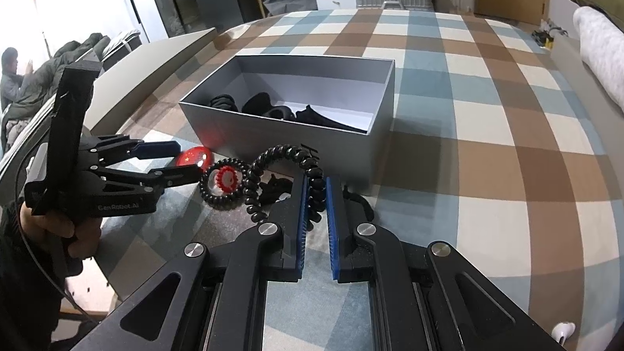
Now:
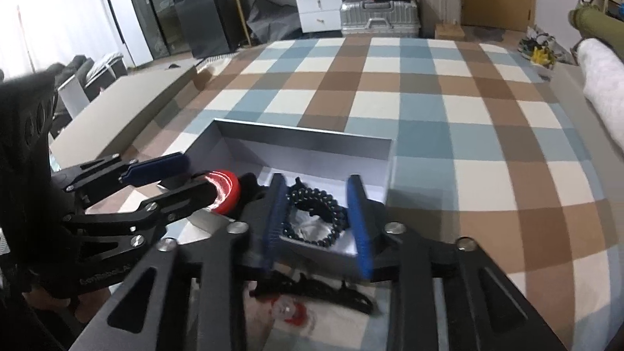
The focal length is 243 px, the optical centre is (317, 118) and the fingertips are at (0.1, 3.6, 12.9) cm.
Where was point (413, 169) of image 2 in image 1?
[414, 104]
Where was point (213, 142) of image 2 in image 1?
[232, 76]
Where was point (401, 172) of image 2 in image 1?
[402, 105]
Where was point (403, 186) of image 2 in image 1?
[404, 116]
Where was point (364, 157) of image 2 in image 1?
[365, 81]
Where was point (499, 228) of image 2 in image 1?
[498, 158]
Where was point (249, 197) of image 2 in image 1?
[262, 112]
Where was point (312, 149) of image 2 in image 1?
[321, 76]
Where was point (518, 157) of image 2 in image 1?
[516, 105]
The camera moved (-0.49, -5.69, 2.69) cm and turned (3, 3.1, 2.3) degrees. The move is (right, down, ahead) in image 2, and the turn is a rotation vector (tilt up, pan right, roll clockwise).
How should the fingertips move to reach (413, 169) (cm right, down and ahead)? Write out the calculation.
Match in image 1: (414, 104)
Lens distortion: too large to triangulate
Depth by eye ≈ 22.6 cm
Right of the camera ≈ 9.7 cm
Down from the camera ≈ 5.2 cm
Offset = (right, down, depth) - fingertips = (9.7, 5.2, 22.6) - (0.1, 3.6, 12.9) = (9.6, 1.6, 9.7) cm
Would closing now pinch that exact spot? no
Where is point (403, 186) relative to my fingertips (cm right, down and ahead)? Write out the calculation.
Match in image 1: (404, 116)
Lens distortion: too large to triangulate
Depth by eye ≈ 21.2 cm
Right of the camera ≈ 8.1 cm
Down from the camera ≈ 6.5 cm
Offset = (right, down, depth) - fingertips = (8.1, 6.5, 21.2) - (0.1, 3.6, 12.9) = (8.0, 2.9, 8.3) cm
Would closing now pinch that exact spot? no
